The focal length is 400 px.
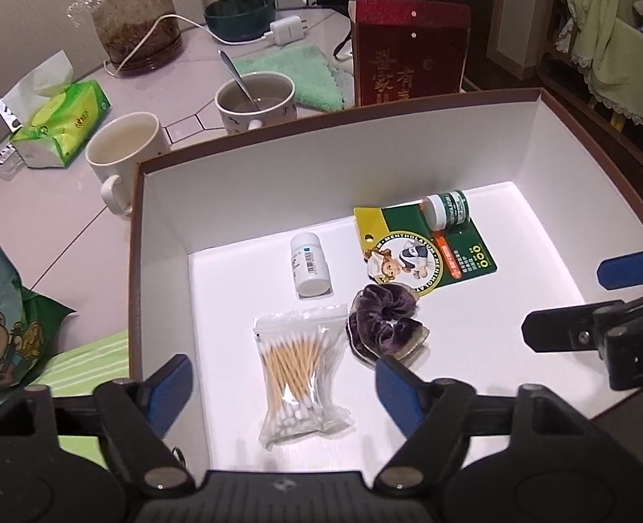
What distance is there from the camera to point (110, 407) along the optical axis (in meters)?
0.078

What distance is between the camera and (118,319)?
0.327 metres

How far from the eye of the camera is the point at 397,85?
1.185ft

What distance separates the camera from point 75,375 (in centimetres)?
29.3

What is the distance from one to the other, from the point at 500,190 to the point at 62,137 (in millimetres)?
547

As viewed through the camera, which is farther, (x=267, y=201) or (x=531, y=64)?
(x=531, y=64)

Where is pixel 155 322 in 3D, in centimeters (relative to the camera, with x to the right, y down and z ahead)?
(-9.9, 3.6, 22.5)

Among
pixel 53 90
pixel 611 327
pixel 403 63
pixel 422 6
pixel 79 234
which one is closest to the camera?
pixel 611 327

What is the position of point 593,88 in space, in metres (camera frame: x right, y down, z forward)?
(1.324, -0.813, 1.472)

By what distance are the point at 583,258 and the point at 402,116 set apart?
0.650 feet

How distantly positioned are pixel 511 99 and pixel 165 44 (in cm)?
55.6

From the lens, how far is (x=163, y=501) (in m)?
0.051

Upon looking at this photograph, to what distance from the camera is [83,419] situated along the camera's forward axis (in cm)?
7.4

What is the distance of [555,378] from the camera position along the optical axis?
27.1 centimetres

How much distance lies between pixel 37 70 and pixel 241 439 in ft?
1.769

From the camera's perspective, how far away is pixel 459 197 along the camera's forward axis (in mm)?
336

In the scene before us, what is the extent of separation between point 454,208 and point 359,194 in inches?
3.33

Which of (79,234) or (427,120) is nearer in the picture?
(427,120)

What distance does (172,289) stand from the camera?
0.914 ft

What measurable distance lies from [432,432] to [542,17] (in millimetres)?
2212

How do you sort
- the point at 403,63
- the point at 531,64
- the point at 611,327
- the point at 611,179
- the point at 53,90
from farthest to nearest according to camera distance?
the point at 531,64 → the point at 53,90 → the point at 403,63 → the point at 611,179 → the point at 611,327

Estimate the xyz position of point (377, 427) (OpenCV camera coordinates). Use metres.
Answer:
(0.041, 0.116, 0.265)

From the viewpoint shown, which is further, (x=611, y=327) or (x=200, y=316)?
(x=200, y=316)
